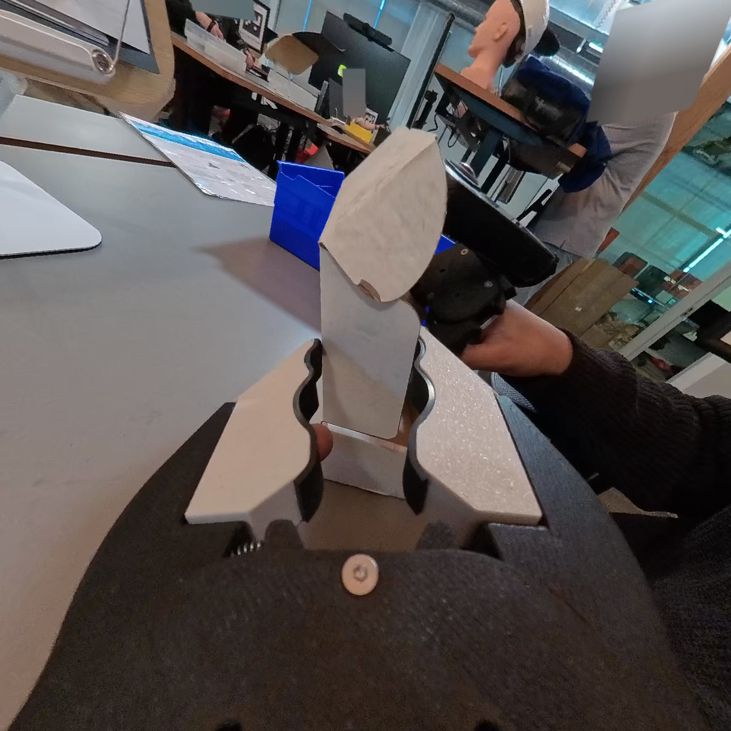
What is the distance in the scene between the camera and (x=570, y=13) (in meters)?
3.459

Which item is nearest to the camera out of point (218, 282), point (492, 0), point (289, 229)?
point (218, 282)

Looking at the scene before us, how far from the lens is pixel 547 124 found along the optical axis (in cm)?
123.9

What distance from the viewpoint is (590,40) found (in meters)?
3.522

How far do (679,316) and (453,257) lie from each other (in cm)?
394.0

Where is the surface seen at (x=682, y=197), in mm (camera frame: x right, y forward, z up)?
(4727, 4569, 2510)

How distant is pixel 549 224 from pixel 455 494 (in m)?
2.096

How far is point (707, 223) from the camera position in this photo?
4518 millimetres

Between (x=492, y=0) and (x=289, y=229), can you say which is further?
(x=492, y=0)

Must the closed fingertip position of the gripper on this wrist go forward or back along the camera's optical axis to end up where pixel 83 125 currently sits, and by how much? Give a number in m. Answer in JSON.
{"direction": "forward", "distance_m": 0.304}

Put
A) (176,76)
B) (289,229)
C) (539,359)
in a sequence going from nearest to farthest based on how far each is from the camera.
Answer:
(539,359) < (289,229) < (176,76)

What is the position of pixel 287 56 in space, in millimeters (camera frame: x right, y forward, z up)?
(-519, 2043, 2061)

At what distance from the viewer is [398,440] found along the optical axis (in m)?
0.187

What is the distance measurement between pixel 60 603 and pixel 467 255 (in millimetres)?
289

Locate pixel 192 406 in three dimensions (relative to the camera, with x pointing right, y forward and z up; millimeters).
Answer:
(-118, 209, -28)

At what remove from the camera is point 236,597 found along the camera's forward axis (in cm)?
4.7

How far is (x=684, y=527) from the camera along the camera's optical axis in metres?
0.294

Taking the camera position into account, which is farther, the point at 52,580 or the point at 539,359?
the point at 539,359

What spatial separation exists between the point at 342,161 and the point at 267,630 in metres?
4.231

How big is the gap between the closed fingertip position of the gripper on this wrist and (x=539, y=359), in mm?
174

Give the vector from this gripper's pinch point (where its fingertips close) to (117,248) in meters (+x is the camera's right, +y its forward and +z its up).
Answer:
(-0.236, 0.139, 0.097)

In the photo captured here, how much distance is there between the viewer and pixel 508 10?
1.255 meters

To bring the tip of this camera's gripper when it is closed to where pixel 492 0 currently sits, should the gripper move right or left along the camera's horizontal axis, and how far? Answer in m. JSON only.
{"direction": "right", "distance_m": 1.740}

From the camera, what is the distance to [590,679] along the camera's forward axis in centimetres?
4.0

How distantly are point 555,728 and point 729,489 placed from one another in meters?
0.430

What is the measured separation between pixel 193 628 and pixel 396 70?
6.459 meters
